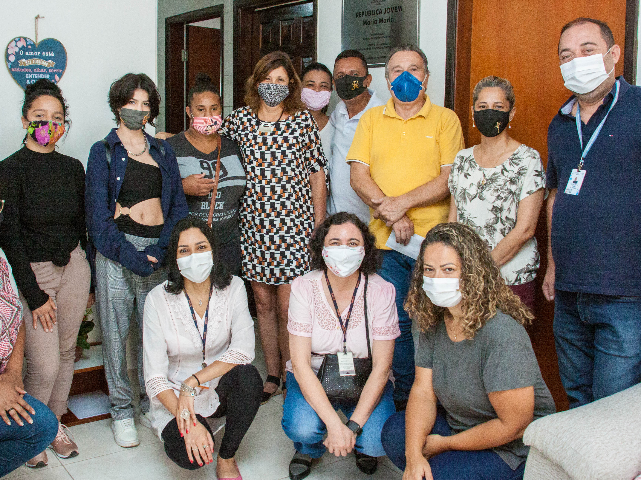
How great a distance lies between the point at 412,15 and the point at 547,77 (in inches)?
32.9

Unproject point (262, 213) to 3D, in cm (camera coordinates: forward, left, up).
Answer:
(302, 26, 12)

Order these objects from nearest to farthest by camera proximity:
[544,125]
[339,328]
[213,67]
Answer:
[339,328], [544,125], [213,67]

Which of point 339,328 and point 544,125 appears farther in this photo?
point 544,125

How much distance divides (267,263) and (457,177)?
37.1 inches

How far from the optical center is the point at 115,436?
2.82 m

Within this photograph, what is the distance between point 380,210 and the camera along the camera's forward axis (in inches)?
110

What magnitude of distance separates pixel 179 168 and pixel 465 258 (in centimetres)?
144

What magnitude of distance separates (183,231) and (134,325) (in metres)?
1.12

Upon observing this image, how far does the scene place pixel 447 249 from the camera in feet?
6.76

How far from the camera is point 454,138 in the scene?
2.84 m

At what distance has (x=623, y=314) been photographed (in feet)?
7.40

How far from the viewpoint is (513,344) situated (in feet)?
6.54

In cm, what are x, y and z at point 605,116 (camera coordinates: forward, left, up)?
(228, -95, 41)

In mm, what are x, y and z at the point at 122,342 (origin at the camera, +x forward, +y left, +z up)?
(2876, 860, -446)

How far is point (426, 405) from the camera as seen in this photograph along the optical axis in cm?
222

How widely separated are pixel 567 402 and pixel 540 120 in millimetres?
1261

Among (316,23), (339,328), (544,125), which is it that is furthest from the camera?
(316,23)

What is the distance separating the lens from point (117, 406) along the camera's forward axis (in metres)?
2.86

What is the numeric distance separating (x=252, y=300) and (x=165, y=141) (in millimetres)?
1766

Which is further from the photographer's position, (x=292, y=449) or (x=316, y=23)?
(x=316, y=23)

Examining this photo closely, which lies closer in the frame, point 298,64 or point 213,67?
point 298,64

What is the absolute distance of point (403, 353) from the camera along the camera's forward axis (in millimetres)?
2904
